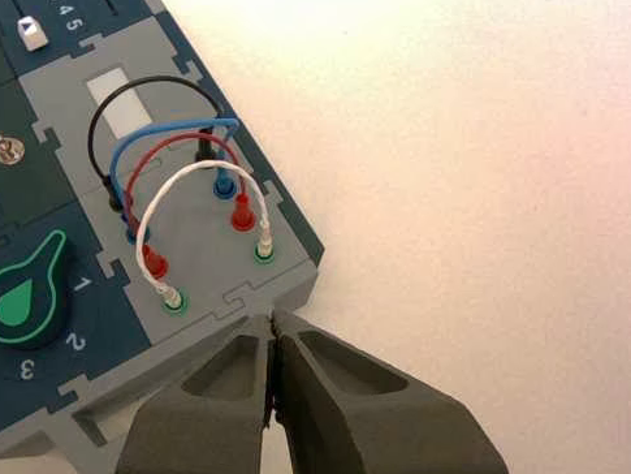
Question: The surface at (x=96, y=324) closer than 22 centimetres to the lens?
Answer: nope

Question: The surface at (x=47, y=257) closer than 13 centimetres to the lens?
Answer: nope

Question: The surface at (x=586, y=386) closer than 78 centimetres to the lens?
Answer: yep

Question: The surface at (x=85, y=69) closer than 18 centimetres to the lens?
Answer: nope

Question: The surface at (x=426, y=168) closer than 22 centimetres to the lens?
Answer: nope

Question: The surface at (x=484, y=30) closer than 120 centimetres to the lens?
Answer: yep

